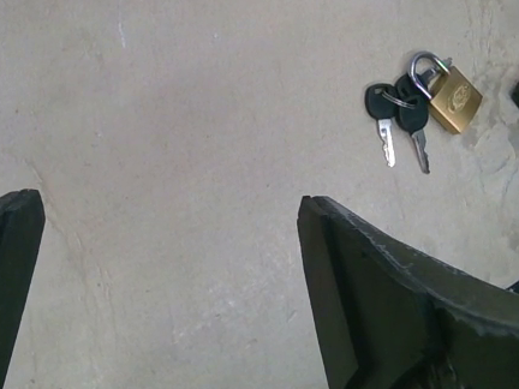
Query: Assuming grippers parked at each side edge of the image and the closer one picks things up, will the right gripper pick up the key near (412, 118)?
Result: Yes
Query: If the key near (412, 118) were dragged vertically to the bottom of the photo, would the bottom-left quarter contain it?
Result: No
